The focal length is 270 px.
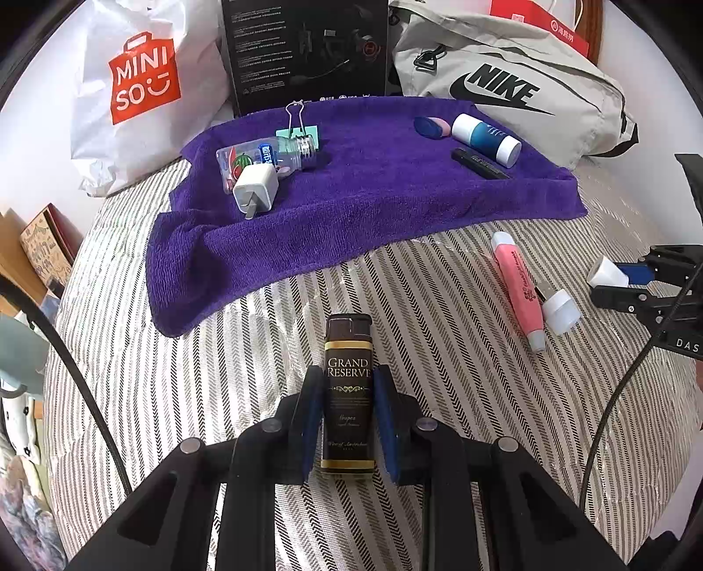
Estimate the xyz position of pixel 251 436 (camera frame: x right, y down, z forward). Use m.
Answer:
(-0.028, 0.038, 0.068)

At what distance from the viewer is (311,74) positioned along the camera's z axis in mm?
258

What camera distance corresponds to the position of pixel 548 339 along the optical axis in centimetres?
13.3

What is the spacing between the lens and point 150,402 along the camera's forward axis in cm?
11.7

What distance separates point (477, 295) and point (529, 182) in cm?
10.9

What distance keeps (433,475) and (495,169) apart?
0.255m

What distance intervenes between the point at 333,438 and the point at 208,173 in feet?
0.698

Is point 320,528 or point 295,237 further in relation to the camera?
point 295,237

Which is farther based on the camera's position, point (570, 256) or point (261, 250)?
point (570, 256)

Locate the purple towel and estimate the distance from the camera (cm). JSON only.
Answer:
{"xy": [351, 211], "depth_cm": 14.1}

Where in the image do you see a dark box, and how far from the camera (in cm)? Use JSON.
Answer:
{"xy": [349, 395], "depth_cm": 11.2}

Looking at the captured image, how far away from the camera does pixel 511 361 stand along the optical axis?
0.128 meters

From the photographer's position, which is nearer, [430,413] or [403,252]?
[430,413]

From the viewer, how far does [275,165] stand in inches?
7.48

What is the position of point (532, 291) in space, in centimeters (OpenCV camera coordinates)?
(11.3, -0.8, 13.8)

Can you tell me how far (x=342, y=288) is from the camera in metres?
0.156

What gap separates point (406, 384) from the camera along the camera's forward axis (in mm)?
125

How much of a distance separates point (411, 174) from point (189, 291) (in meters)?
0.194

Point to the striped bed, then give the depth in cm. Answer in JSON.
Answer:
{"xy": [175, 395], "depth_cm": 12.1}

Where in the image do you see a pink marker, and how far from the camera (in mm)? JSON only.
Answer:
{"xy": [519, 289], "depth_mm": 139}

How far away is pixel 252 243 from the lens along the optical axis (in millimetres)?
137
